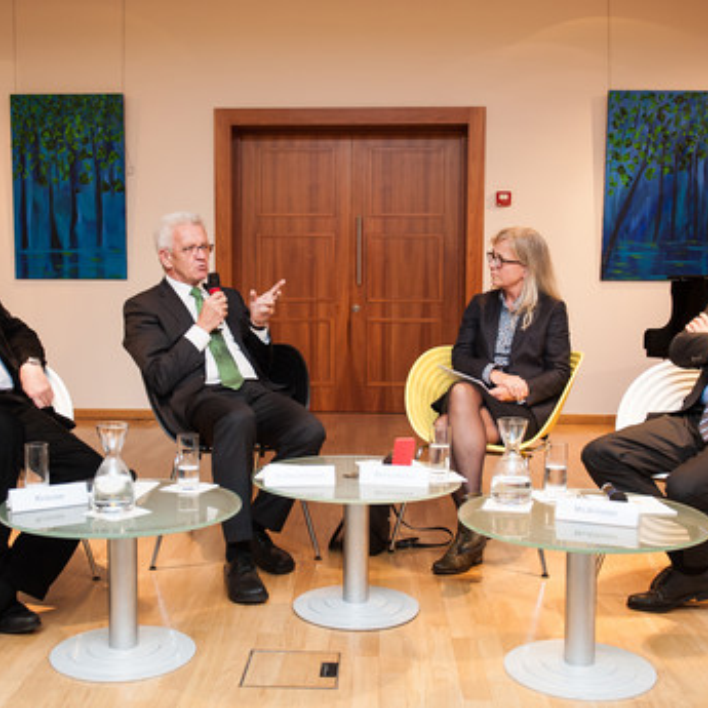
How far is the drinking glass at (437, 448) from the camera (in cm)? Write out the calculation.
Opposite edges: (438, 420), (439, 470)
Real span ≈ 16.1 cm
Span in the image = √((439 − 438)² + (470 − 420)²) = 50 px
Focal length ≈ 940 px
Depth = focal length × real span / span in the image = 940 × 16.1 / 50 = 302.7 cm
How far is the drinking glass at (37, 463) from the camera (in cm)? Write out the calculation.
Opposite edges: (36, 441), (36, 485)
Real span ≈ 12.3 cm
Span in the image = 485 − 441 = 44 px
Depth = focal length × real span / span in the image = 940 × 12.3 / 44 = 262.8 cm
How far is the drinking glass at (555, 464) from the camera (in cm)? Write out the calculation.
Opposite edges: (556, 441), (553, 496)
Real span ≈ 15.9 cm
Span in the image = √((556 − 553)² + (496 − 441)²) = 55 px
Depth = focal length × real span / span in the image = 940 × 15.9 / 55 = 271.7 cm
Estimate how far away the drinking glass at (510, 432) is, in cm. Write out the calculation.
Opposite edges: (515, 416), (515, 453)
Real span ≈ 11.0 cm
Span in the image = 453 − 416 = 37 px
Depth = focal length × real span / span in the image = 940 × 11.0 / 37 = 279.5 cm
